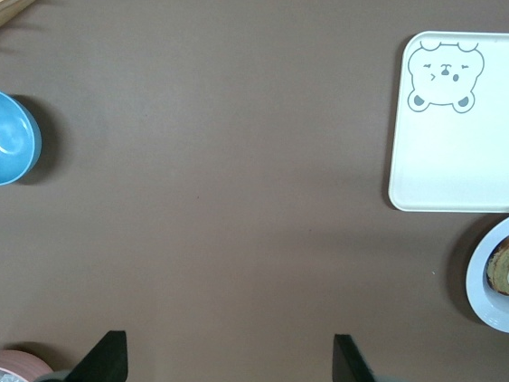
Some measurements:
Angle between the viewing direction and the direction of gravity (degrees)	8
